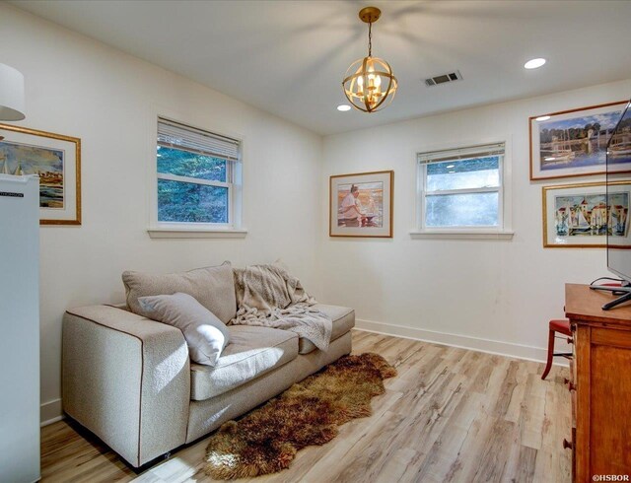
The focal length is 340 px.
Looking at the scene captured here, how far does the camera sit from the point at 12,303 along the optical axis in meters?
1.51

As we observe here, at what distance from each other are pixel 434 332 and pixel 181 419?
9.48 ft

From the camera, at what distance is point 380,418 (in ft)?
7.28

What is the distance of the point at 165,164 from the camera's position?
292 centimetres

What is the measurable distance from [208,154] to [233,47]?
105 cm

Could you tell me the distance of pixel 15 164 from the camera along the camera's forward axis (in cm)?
204

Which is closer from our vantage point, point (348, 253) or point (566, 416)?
point (566, 416)

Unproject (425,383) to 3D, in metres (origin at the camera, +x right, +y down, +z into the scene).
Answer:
(0.90, 1.16, 2.74)

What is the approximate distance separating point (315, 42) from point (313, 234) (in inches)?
100

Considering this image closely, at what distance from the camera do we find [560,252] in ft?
10.4

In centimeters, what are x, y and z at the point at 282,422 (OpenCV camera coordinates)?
(-20, 112, 208)

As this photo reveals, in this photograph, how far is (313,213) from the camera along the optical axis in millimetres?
4562

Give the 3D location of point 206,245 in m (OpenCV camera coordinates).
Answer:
(-1.03, 0.04, 3.18)

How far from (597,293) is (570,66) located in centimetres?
197

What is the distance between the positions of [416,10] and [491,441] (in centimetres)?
263

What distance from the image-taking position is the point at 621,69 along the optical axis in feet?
8.98

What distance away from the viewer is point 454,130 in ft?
12.2

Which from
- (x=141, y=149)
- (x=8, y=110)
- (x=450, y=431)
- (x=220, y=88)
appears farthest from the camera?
(x=220, y=88)

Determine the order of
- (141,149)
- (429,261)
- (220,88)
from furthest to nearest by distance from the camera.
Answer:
(429,261) → (220,88) → (141,149)

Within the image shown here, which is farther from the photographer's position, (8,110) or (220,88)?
(220,88)

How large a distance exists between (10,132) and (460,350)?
4.14 m

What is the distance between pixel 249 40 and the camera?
7.84ft

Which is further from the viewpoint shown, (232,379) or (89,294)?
(89,294)
